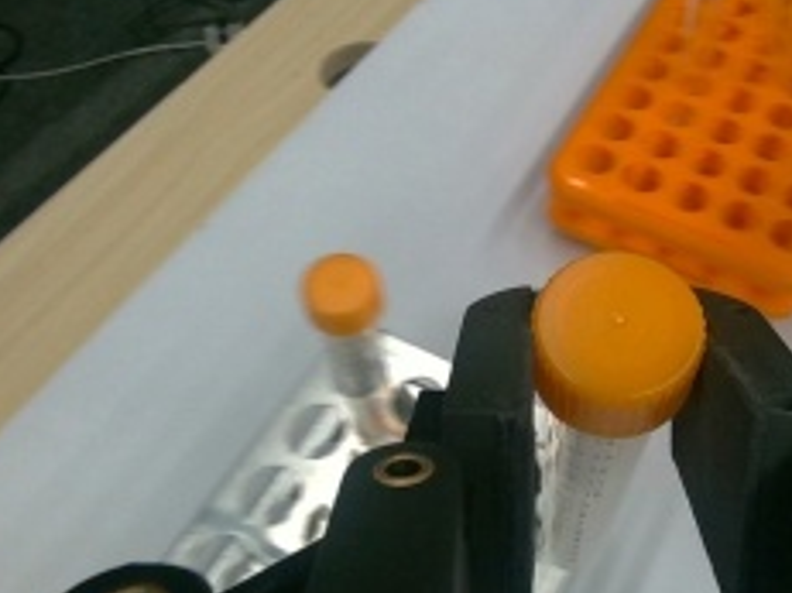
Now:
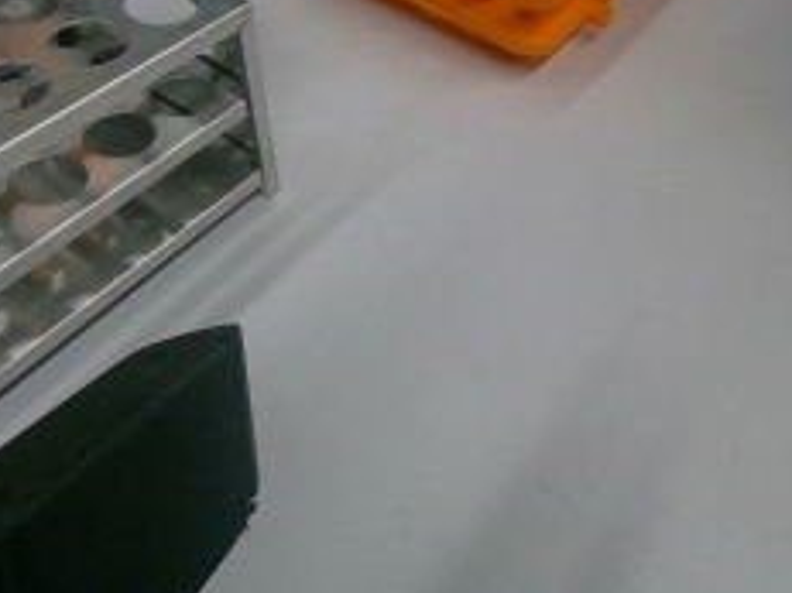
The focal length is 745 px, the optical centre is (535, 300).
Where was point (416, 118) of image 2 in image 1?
hidden
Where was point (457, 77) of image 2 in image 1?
hidden
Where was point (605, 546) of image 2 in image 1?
out of view
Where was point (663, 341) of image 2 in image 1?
out of view
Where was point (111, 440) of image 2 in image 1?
on the gripper
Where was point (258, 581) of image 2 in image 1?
out of view
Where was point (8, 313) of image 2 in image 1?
out of view
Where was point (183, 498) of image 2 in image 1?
on the gripper
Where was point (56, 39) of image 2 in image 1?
hidden
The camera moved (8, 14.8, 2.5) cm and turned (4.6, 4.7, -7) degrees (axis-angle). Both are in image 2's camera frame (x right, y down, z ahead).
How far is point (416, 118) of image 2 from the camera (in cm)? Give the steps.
In image 1: hidden, so can't triangulate
Estimated depth ~ 29.8 cm
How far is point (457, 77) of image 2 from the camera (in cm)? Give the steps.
In image 1: hidden, so can't triangulate
Estimated depth ~ 31.7 cm
